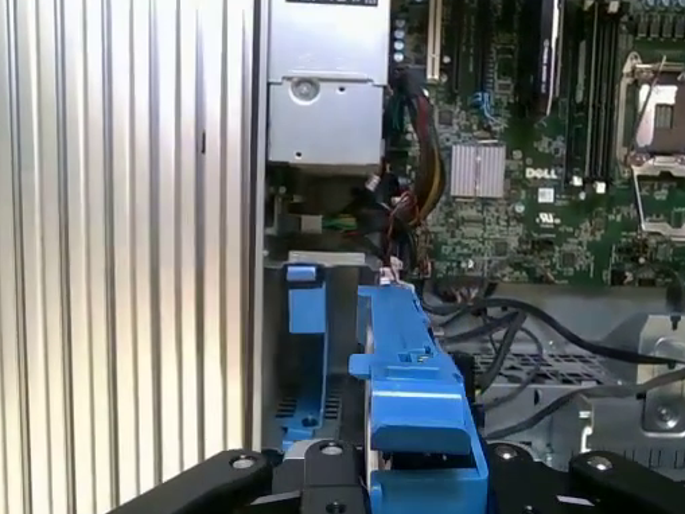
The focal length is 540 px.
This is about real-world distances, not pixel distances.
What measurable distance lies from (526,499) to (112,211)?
47.6 cm

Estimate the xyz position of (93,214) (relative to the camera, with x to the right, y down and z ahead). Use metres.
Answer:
(-0.227, -0.039, 0.490)

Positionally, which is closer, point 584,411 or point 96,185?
point 584,411

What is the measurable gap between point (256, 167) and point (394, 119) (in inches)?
6.81

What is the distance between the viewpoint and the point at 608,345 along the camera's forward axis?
414 mm

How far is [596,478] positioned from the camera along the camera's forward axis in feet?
0.341

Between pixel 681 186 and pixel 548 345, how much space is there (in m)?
0.177

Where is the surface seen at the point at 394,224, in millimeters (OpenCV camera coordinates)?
(40, -25, 398)

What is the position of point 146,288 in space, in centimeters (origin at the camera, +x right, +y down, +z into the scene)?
(-18.0, 2.9, 49.4)

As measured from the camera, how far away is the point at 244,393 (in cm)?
50.1

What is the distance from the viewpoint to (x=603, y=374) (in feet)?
1.326

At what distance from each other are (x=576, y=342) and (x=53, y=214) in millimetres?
478

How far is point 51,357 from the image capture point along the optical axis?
50.1 centimetres

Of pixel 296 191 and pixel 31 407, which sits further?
pixel 31 407

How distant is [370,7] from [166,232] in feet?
0.945

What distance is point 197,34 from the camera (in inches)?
18.68

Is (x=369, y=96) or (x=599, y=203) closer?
(x=369, y=96)

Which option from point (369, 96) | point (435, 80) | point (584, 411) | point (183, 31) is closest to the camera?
point (369, 96)

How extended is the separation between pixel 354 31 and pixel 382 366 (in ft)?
0.741

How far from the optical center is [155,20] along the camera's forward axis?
18.70 inches

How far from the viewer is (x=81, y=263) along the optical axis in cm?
49.6

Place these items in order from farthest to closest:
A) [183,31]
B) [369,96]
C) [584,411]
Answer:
[183,31]
[584,411]
[369,96]

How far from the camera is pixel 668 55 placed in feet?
1.424
